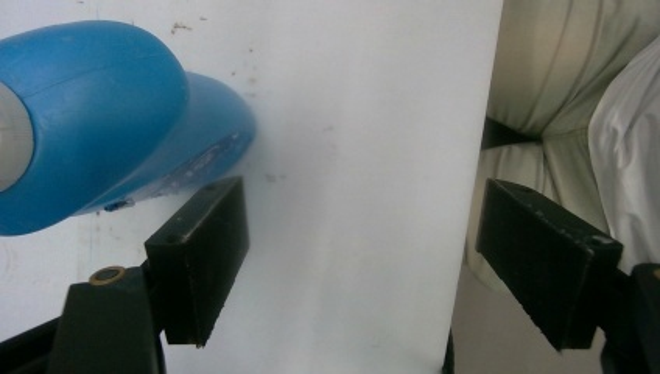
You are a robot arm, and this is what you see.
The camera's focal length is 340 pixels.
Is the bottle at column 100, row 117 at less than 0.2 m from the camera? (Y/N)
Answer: Y.
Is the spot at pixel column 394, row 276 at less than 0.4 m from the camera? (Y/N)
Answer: Y.
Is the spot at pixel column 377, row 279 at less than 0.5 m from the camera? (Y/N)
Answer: Y.
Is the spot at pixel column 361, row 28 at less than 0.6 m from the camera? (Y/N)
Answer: Y.
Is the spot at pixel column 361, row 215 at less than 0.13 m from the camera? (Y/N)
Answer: N.
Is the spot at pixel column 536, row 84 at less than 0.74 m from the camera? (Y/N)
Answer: Y.
